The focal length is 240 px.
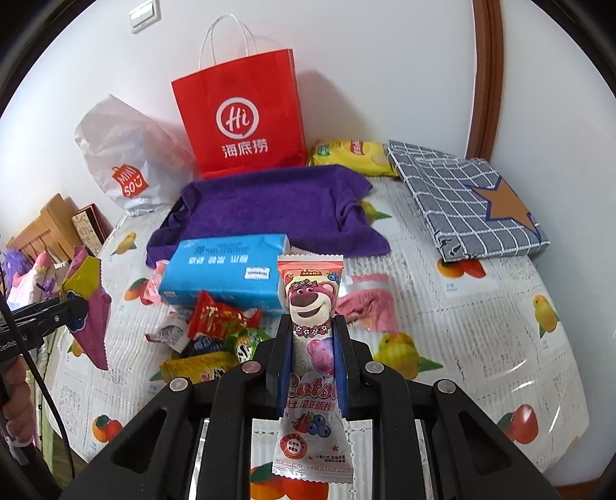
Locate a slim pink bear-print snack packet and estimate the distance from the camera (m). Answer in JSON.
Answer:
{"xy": [310, 292], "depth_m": 0.119}

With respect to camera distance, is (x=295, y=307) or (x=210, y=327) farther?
(x=210, y=327)

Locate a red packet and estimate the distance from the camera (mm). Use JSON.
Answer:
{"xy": [219, 315], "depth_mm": 229}

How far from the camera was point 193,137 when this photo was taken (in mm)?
385

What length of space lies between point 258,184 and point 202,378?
1.241ft

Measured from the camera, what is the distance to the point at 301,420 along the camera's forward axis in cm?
8.6

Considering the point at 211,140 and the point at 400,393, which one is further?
the point at 211,140

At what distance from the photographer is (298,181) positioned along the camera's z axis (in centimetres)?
44.8

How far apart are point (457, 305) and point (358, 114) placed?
45.8cm

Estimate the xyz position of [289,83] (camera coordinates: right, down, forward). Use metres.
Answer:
(-0.039, -0.297, 0.311)

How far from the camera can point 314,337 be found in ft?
0.34

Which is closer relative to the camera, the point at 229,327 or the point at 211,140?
the point at 229,327

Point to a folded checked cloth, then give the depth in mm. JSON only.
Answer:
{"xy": [461, 199], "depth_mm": 362}

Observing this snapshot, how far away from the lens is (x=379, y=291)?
22.7cm

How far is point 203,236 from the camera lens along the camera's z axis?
37.5cm

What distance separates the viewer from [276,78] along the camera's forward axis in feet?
1.00

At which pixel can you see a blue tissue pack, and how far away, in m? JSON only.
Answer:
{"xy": [227, 272], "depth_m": 0.243}

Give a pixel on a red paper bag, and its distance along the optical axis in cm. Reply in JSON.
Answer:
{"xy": [238, 123], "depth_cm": 36.9}

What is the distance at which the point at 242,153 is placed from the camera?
16.51 inches

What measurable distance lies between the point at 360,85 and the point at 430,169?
246 millimetres

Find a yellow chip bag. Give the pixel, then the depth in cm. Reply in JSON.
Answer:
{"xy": [350, 156], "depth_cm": 44.9}

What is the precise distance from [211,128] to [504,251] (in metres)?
0.55

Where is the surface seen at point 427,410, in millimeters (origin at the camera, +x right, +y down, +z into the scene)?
(38, 50, 61)
